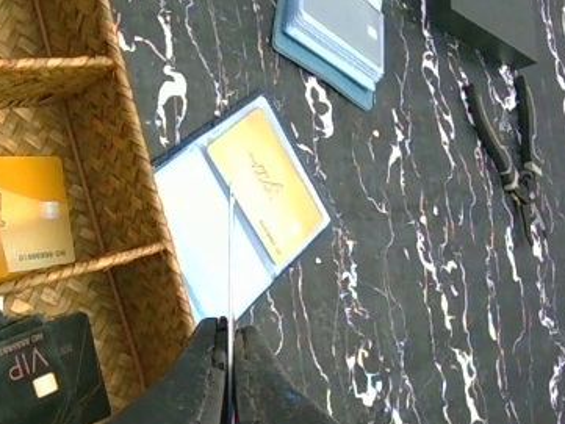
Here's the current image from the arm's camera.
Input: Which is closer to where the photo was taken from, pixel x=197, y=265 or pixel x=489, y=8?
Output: pixel x=197, y=265
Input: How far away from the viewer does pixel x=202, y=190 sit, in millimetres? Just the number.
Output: 381
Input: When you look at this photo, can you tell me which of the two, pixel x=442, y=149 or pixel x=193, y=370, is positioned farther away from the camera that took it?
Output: pixel x=442, y=149
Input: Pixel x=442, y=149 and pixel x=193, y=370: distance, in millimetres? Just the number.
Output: 513
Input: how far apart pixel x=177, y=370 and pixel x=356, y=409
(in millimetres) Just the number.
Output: 374
